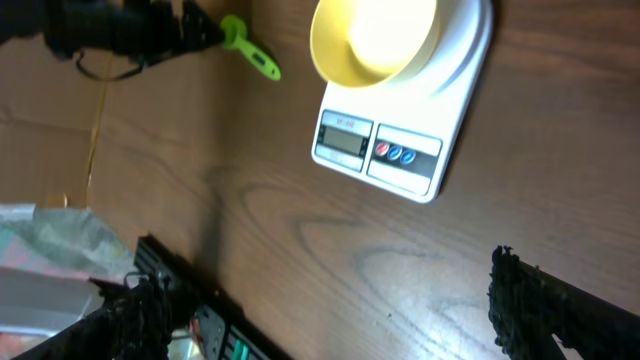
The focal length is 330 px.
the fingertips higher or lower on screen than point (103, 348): higher
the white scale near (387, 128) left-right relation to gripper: right
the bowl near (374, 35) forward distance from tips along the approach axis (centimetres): 27
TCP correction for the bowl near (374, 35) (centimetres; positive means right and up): (5, 7)
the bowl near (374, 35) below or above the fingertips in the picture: above
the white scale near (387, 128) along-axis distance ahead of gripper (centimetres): 24
